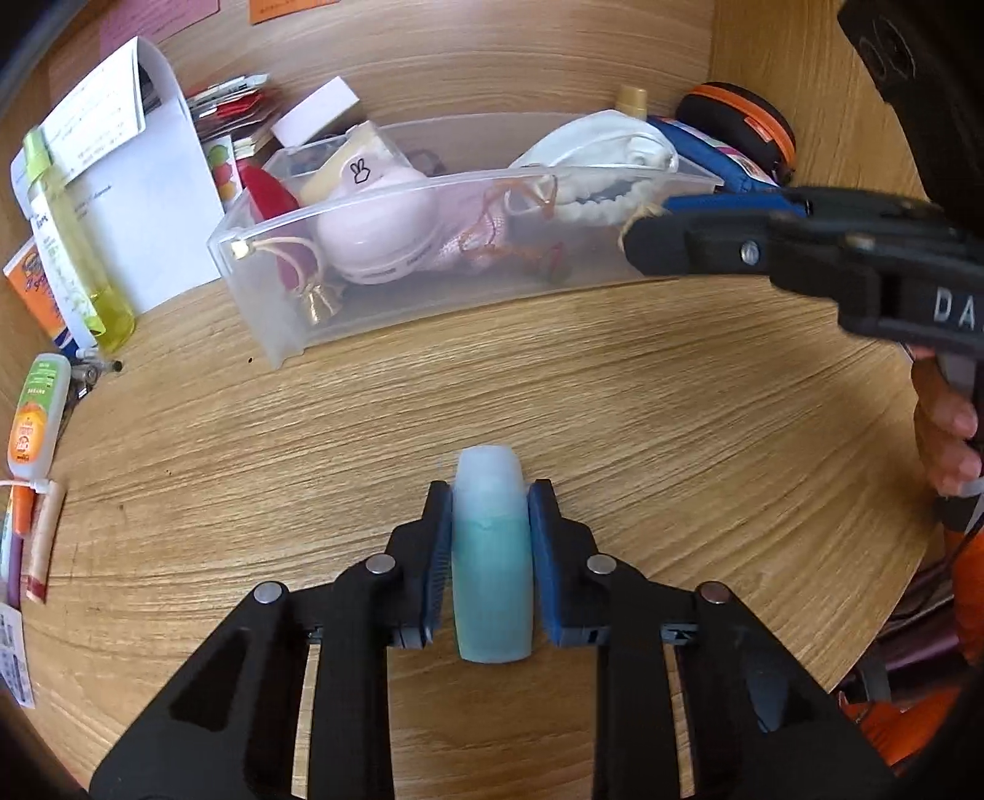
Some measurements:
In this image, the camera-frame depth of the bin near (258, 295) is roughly 0.13 meters.
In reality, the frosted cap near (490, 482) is 0.02 meters wide.
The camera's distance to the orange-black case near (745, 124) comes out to 0.23 meters.
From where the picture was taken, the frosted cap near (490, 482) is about 0.11 meters away.
